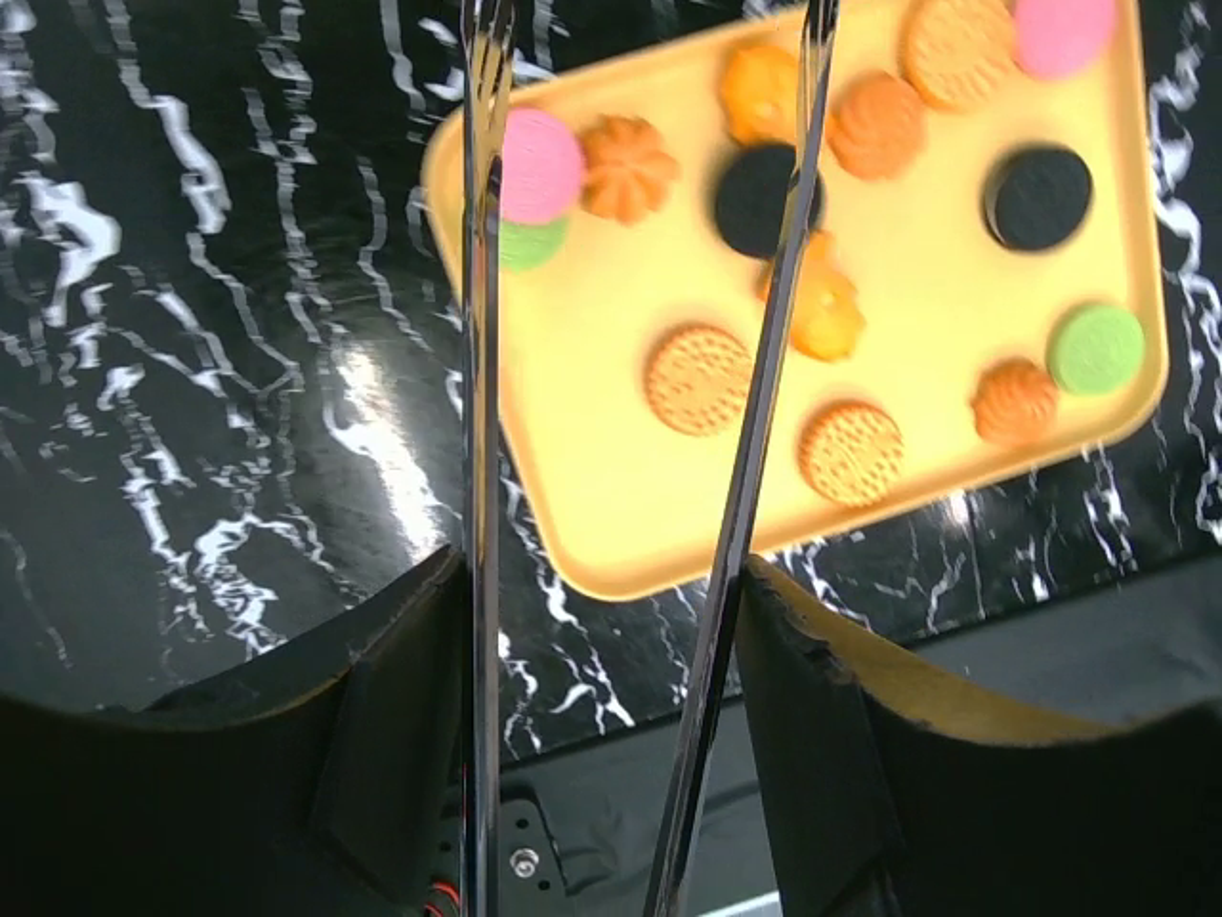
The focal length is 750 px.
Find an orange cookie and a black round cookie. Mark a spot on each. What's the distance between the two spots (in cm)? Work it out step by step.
Orange cookie: at (850, 453), depth ≈ 34.1 cm
Black round cookie: at (749, 201), depth ≈ 30.3 cm
Difference across the image ≈ 11.5 cm
Depth difference = 34.1 − 30.3 = 3.8 cm
Distance = √(difference across the image² + depth difference²) = √(11.5² + 3.8²) = 12.1 cm
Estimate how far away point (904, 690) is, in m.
0.078
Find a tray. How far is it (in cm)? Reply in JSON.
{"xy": [625, 491], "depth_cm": 34.6}
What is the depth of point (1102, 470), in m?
0.376
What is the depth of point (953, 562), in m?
0.379
